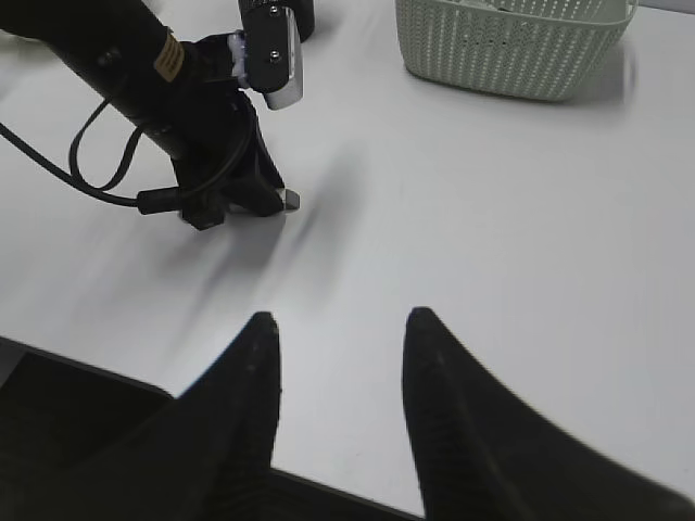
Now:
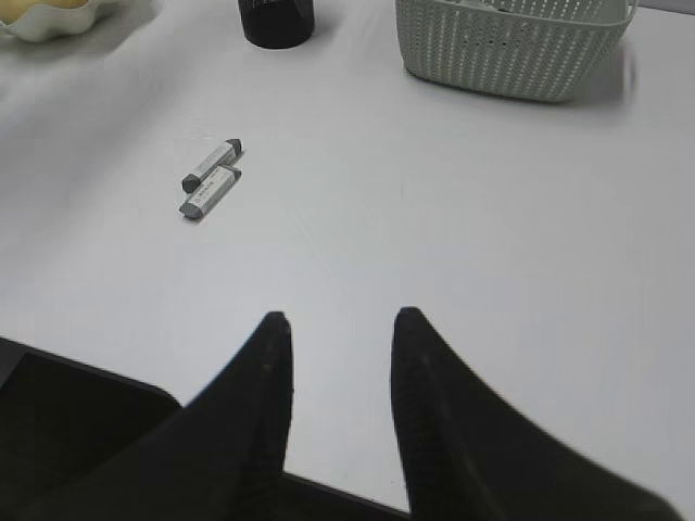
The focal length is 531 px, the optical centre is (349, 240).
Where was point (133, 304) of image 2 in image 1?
[133, 304]
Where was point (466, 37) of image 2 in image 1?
[466, 36]
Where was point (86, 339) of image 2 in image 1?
[86, 339]
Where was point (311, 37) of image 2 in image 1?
[311, 36]
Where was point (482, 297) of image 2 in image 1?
[482, 297]
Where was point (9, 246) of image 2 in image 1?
[9, 246]
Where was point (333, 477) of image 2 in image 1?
[334, 477]
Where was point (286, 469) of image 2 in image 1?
[281, 468]
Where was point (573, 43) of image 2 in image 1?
[574, 43]
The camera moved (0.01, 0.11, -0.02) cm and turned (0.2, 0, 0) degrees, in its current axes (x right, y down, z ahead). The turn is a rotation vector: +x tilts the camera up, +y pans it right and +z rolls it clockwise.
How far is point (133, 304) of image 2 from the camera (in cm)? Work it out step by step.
In image 1: (133, 304)
Lens distortion: small
Without the rotation = (133, 304) rotated by (-0.2, 0, 0) degrees = (133, 306)
Shift in y = 306 - 304 = 2 px, too small to triangulate
Depth by eye ~ 35.9 cm
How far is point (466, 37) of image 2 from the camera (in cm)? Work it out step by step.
In image 1: (466, 36)
Lens distortion: small
Without the rotation = (466, 36) rotated by (-0.2, 0, 0) degrees = (466, 38)
Shift in y = 38 - 37 = 1 px, too small to triangulate
Depth by eye ~ 44.1 cm
